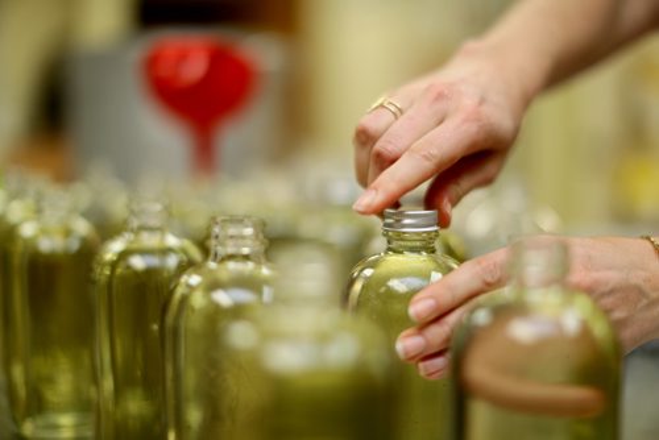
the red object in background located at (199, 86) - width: 0.4 feet.
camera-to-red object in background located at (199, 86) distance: 6.9 feet.
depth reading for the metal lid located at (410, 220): 2.6 feet.
